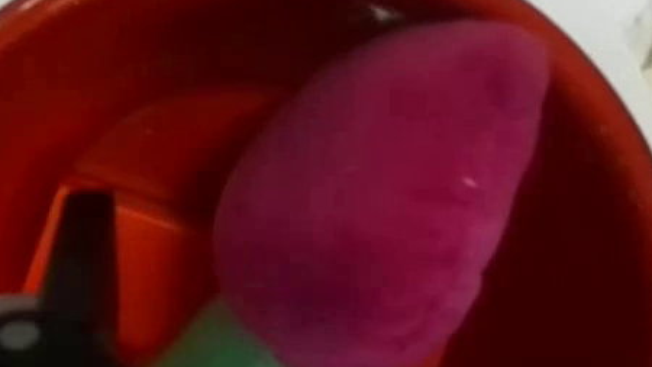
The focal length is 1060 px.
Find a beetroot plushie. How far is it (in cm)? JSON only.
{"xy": [371, 187], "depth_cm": 17.7}
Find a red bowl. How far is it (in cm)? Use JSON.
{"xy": [197, 21], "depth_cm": 20.4}
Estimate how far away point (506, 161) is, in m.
0.179
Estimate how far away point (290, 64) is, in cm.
22.0
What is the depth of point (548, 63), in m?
0.181
